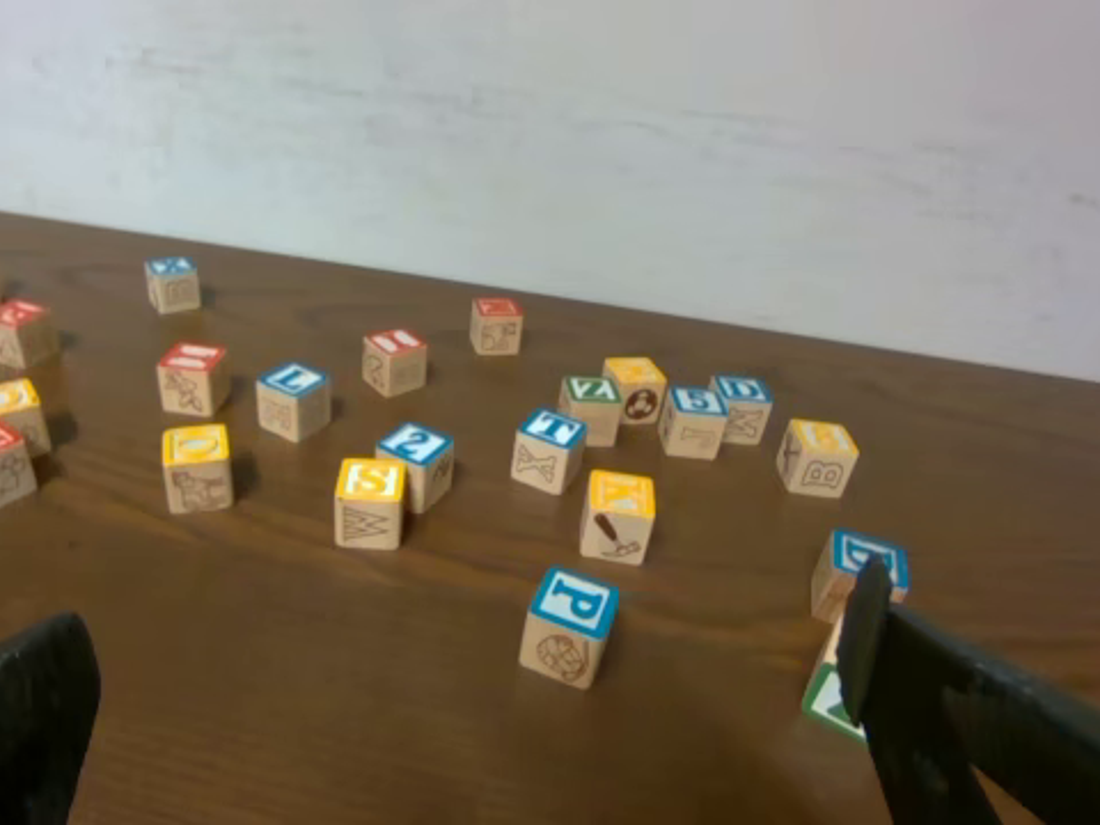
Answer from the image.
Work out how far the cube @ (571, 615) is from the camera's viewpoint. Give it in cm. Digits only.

28.5

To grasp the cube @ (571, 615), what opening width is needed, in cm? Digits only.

3.1

